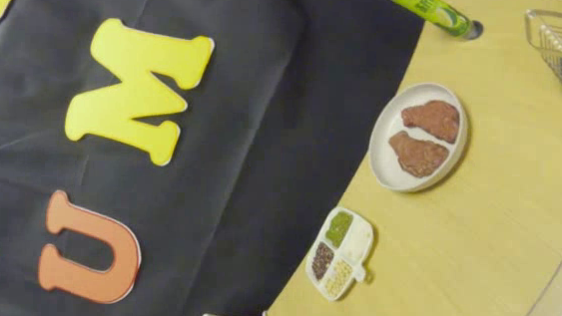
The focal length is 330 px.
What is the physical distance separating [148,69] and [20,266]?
0.709 m

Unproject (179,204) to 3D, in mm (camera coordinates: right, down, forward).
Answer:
(-241, 124, 725)

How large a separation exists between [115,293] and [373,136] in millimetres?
769

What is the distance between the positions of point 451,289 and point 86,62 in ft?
2.861

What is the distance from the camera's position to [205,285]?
74.1 cm

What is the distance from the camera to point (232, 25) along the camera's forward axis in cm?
68.0

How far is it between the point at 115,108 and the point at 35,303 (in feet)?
2.254

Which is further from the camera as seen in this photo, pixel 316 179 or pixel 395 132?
pixel 316 179

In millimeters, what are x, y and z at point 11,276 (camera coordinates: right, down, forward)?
(-767, 345, 612)

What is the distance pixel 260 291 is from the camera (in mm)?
775

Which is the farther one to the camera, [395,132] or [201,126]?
[201,126]

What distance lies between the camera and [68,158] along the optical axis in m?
0.660

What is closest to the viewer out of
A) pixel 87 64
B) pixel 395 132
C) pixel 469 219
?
pixel 469 219

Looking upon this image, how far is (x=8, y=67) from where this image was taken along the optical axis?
1.865ft

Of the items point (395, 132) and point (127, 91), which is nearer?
point (395, 132)

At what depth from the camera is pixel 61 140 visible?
65.2cm

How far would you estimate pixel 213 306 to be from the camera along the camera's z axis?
74.7cm

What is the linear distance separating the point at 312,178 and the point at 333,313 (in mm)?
366

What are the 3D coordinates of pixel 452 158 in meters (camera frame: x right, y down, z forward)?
(0.252, -0.018, 0.420)

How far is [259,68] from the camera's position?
0.717 metres

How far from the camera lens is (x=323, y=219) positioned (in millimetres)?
797

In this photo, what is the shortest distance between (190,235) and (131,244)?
15.5 cm

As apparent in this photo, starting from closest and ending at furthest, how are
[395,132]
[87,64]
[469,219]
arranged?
[469,219], [395,132], [87,64]
